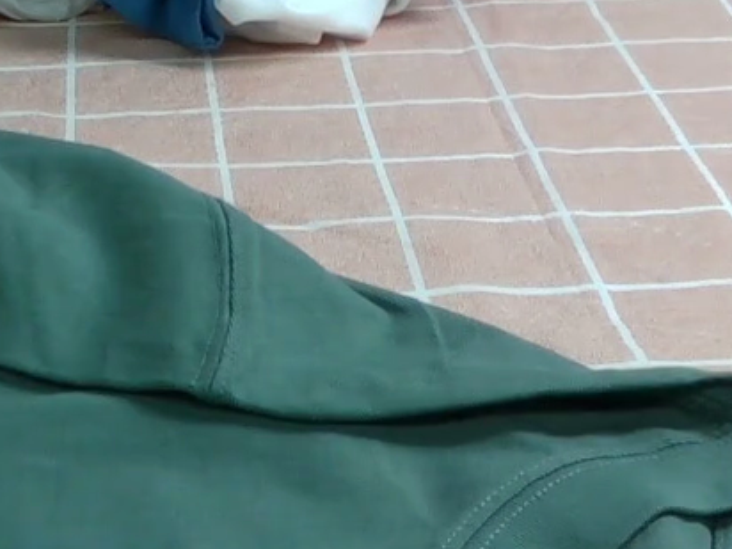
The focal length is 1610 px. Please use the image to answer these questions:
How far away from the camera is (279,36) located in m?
0.590

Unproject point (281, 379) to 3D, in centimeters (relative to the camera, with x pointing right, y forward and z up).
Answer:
(-2.1, 39.8, -2.6)

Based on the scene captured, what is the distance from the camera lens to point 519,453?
1.270ft

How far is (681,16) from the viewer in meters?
0.617

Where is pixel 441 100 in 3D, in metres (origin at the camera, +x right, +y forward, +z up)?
(0.025, 0.561, 0.059)

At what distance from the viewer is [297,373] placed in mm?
400

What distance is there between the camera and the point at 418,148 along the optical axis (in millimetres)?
531

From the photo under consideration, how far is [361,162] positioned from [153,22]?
10.9 centimetres

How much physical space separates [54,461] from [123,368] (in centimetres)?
3.4

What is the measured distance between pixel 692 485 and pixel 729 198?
0.481 feet

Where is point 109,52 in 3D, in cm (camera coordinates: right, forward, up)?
(-9.4, 58.8, 8.2)

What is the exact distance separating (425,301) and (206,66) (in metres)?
0.182

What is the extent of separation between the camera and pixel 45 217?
442mm

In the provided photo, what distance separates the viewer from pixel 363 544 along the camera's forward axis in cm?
35.8

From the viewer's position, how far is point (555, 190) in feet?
1.663

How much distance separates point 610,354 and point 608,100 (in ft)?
0.496

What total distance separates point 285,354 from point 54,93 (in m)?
0.193

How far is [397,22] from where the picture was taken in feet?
2.012
